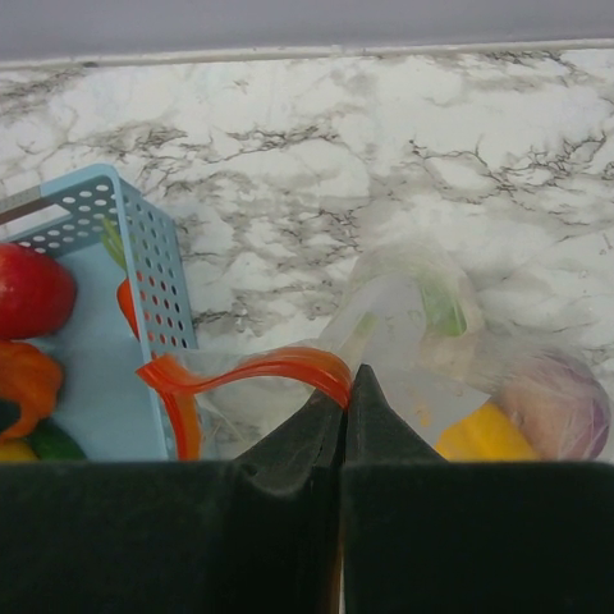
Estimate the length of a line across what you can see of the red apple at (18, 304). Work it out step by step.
Physical size ≈ 7.3 cm
Endpoints: (18, 246), (18, 338)
Apparent size = 338 − 246 = 92 px
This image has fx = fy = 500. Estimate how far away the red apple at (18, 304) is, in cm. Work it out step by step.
Distance from the camera = focal length × physical size ÷ apparent size = 500 × 7.3 ÷ 92 = 39.7 cm
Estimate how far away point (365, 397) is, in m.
0.11
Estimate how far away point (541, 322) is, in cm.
36.4
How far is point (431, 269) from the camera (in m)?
0.38
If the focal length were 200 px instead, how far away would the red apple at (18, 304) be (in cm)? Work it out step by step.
Distance from the camera = focal length × physical size ÷ apparent size = 200 × 7.3 ÷ 92 = 15.9 cm
